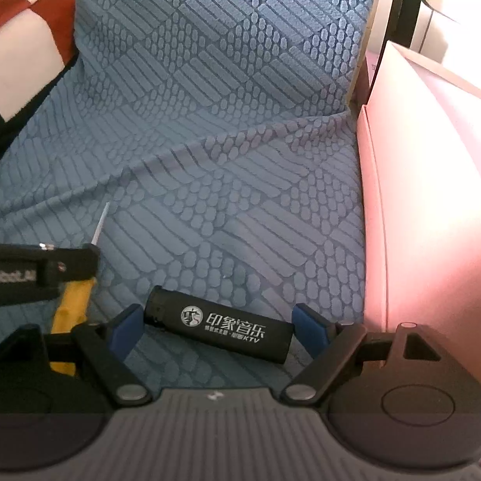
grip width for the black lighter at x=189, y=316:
0.020 m
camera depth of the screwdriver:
0.155 m
